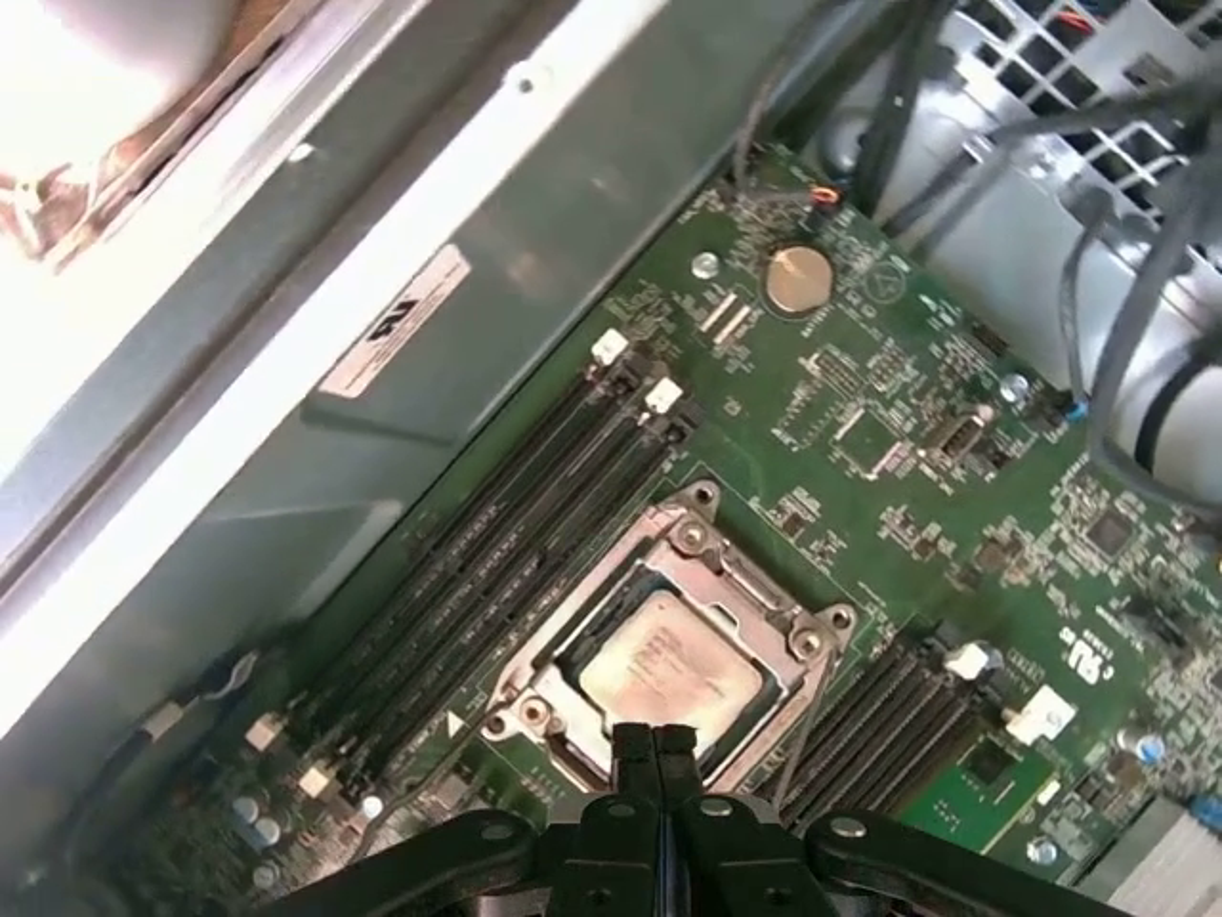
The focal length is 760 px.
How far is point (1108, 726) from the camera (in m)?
0.228
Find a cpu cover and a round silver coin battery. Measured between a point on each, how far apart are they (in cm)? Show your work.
Cpu cover: pixel (749, 598), depth ≈ 22.2 cm
Round silver coin battery: pixel (797, 281), depth ≈ 22.3 cm
Gap in the image plane ≈ 9.4 cm
Depth gap = 22.3 - 22.2 = 0.1 cm
Total distance = √(gap in the image plane² + depth gap²) = √(9.4² + 0.1²) = 9.4 cm
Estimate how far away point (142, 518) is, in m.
0.081
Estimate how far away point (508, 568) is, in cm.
22.4
